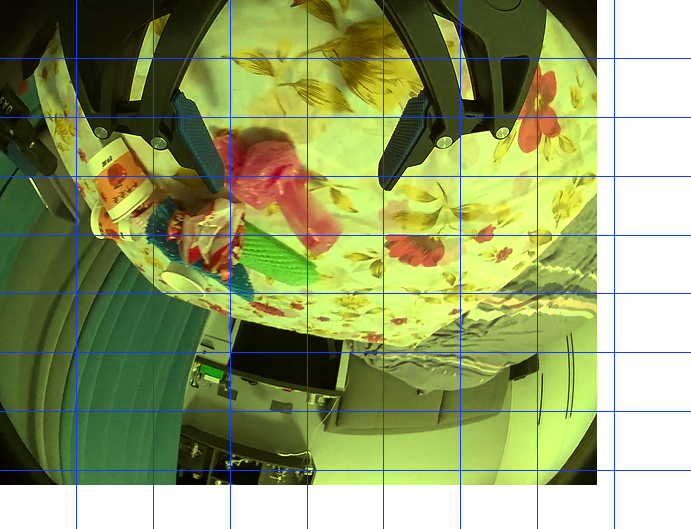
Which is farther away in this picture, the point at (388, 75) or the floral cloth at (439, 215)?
floral cloth at (439, 215)

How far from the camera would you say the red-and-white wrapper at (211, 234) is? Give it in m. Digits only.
0.207

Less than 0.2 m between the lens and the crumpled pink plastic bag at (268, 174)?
yes

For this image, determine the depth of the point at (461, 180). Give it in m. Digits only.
0.158

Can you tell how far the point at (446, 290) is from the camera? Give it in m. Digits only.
0.300

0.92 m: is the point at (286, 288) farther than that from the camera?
no

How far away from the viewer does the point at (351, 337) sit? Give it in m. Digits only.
0.565

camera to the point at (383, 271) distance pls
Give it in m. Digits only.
0.291

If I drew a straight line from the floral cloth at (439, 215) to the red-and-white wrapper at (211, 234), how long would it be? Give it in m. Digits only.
0.225

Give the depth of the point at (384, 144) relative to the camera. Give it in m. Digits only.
0.156

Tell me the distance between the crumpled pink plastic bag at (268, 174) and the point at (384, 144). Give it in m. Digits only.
0.092

